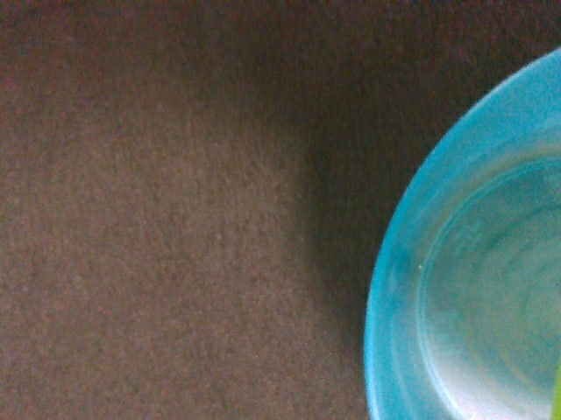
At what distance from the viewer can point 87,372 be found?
14.2cm

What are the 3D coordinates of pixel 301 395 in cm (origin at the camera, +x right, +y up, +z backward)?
(0.5, -4.9, -14.0)

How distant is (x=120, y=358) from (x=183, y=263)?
0.098 feet

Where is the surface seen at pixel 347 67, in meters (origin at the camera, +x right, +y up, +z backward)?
(0.018, 0.038, -0.143)

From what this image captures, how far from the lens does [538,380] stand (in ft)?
0.453

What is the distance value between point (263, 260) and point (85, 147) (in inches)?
2.24

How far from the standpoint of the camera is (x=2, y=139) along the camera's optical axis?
0.477 ft

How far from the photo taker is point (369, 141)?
14.2 cm

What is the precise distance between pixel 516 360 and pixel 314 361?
2.05 inches

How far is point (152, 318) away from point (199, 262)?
0.020 metres

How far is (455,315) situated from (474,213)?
2.7 cm

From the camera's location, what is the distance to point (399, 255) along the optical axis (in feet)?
0.442

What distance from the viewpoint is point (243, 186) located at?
143mm

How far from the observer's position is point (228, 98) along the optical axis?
0.144m

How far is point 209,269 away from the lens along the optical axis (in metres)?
0.143

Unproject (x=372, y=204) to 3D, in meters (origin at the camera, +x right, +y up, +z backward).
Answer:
(0.024, 0.002, -0.142)

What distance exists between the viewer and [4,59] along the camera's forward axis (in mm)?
146

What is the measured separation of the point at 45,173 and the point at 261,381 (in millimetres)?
80
